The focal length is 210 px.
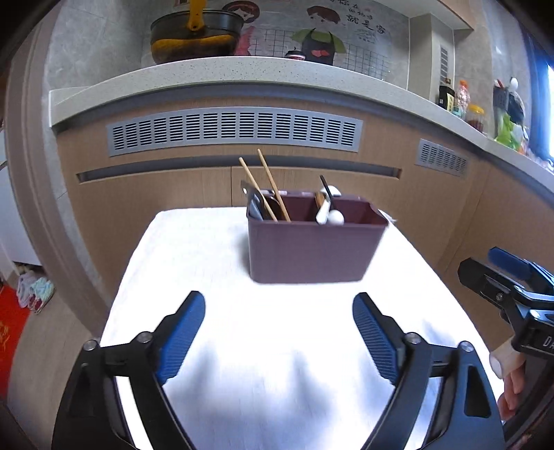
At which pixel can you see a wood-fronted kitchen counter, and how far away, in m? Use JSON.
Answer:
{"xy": [242, 74], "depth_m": 0.314}

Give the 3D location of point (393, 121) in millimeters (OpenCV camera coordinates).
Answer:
(285, -278, 415)

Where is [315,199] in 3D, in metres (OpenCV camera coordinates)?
(0.053, -0.048, 0.290)

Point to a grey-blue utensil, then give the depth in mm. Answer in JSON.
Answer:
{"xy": [255, 205], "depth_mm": 254}

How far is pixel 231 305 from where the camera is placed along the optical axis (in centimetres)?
26.3

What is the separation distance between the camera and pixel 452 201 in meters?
0.579

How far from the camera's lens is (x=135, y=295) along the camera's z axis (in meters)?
0.248

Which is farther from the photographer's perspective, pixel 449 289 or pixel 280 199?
pixel 449 289

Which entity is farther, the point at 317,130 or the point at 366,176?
the point at 366,176

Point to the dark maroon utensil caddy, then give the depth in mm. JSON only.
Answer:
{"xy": [313, 242], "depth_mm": 260}

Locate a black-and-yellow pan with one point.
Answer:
[194, 33]

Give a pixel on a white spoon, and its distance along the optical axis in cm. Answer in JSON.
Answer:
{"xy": [323, 215], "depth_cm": 27.0}

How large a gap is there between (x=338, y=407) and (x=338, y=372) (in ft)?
0.140

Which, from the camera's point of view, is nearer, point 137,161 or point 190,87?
point 190,87

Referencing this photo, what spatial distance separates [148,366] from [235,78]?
16.92 inches

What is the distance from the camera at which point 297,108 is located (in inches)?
15.27

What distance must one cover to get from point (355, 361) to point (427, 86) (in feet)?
3.939

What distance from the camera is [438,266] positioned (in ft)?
2.511

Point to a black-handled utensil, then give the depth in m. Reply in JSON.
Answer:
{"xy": [326, 188], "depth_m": 0.302}

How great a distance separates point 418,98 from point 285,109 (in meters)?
0.338

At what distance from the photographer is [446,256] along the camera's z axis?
71.8 cm

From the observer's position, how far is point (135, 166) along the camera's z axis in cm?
40.2

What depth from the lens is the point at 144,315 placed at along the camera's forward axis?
0.743 ft
